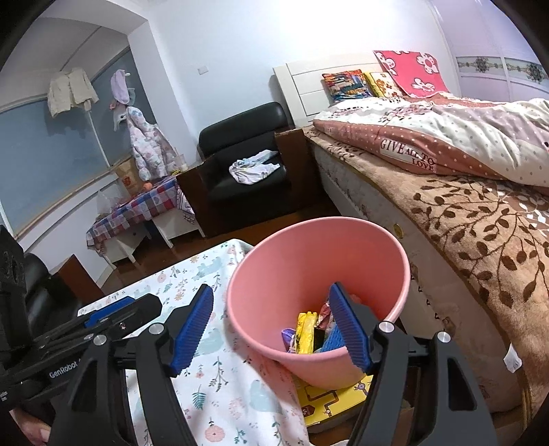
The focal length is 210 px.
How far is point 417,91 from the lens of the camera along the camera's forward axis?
1240 millimetres

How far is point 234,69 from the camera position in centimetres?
149.6

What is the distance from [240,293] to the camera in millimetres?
270

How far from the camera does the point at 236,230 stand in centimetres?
152.8

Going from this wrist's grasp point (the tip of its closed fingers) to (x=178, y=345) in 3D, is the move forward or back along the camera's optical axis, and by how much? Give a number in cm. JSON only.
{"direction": "back", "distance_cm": 5.9}

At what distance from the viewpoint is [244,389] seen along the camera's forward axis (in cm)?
16.9

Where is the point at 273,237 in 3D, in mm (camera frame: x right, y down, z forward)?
(1, 7, 328)

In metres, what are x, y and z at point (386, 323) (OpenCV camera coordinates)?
(0.049, 0.038, 0.075)

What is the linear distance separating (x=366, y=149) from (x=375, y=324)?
63.5 cm

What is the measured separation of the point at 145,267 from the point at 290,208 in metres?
1.321

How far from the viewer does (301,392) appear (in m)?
0.304

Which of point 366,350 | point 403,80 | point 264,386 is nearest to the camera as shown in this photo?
point 366,350

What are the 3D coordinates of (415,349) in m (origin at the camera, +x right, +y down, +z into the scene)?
(0.059, 0.049, 0.063)

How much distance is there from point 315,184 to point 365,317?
1329 millimetres

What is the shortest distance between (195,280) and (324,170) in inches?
39.21

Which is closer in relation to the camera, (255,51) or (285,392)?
(285,392)

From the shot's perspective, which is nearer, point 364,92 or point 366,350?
point 366,350

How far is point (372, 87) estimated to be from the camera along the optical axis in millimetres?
1345

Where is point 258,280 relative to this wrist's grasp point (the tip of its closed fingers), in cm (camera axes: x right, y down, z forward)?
(-2.2, 3.5, 18.1)

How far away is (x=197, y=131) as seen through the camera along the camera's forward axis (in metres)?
1.794

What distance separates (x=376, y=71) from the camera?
1341 millimetres

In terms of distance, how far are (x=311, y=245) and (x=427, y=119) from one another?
0.418 meters

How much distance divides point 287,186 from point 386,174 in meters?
0.929

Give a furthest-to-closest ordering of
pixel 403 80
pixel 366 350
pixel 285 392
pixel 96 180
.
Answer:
pixel 96 180
pixel 403 80
pixel 285 392
pixel 366 350

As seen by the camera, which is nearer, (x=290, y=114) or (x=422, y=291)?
(x=422, y=291)

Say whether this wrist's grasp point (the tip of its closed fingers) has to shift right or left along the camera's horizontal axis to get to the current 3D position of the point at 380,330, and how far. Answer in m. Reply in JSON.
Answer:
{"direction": "right", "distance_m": 0.043}

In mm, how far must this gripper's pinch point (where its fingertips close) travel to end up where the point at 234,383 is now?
141
